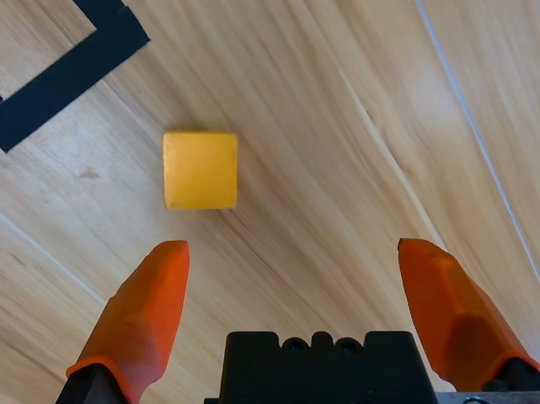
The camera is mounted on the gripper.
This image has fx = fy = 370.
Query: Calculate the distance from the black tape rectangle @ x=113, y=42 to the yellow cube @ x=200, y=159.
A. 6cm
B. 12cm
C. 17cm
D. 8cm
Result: D
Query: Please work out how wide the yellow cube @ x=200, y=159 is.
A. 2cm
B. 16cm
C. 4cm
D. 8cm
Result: C
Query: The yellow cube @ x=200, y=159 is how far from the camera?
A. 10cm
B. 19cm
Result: B
